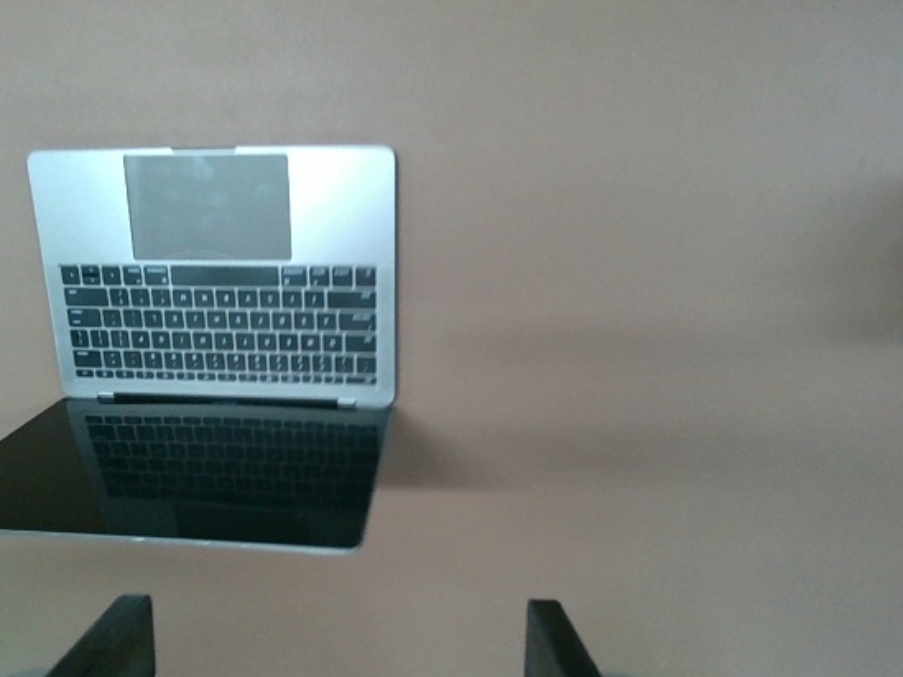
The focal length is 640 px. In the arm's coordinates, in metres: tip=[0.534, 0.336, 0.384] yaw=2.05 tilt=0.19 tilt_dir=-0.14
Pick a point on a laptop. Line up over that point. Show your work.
Laptop: pixel (221, 280)
Where the gripper would land: (420, 331)
Gap right in the picture ≈ -0.167 m
Gap up in the picture ≈ 0.044 m
Picture right, in the arm's axes = (cos(yaw), sin(yaw)) = (cos(2.05), sin(2.05)) = (-0.461, 0.887)
Picture up, in the arm's axes = (-sin(yaw), cos(yaw)) = (-0.887, -0.461)
Move = gap right * picture right + gap up * picture up = -0.167 * (-0.461, 0.887) + 0.044 * (-0.887, -0.461) = (0.038, -0.168) m
New position = tip + move = (0.534, 0.336) + (0.038, -0.168) = (0.572, 0.168) m
Length of the move = sqrt(0.038^2 + (-0.168)^2) = 0.172 m
Lined up already (within 0.02 m)? 0.172 >= 0.02, so no
